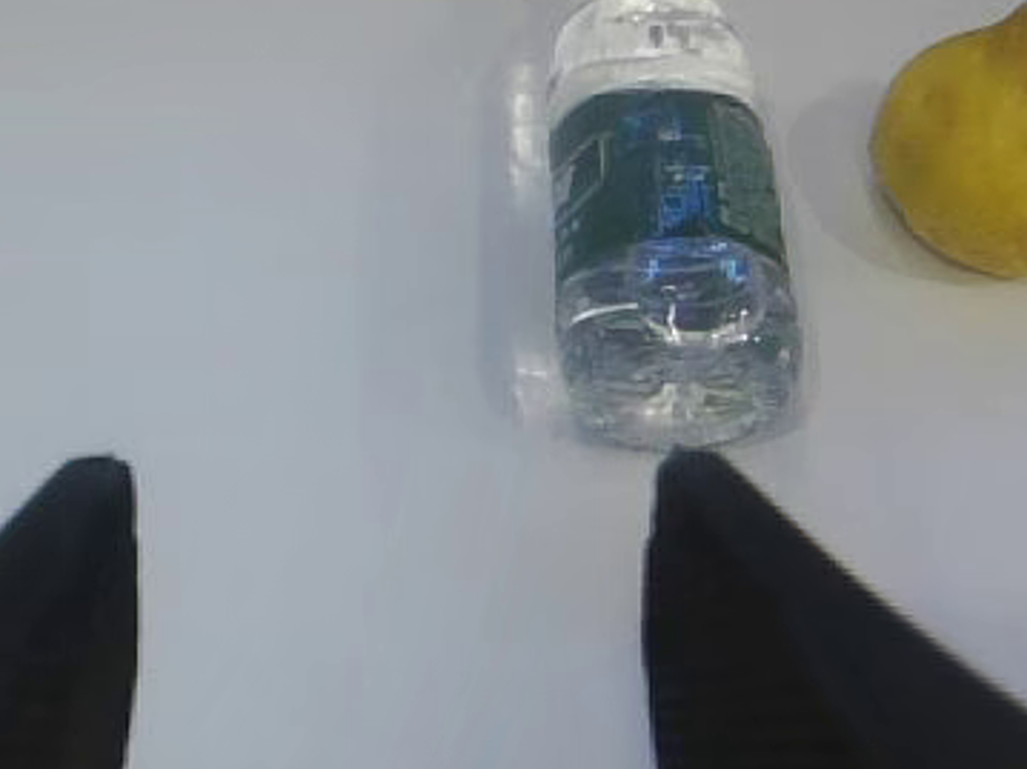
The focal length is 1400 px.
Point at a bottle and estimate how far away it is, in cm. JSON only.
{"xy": [679, 333], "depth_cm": 33.6}
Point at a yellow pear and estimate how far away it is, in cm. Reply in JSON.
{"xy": [1014, 132], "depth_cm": 37.0}
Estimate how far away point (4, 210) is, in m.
0.428
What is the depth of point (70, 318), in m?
0.404
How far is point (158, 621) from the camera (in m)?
0.349
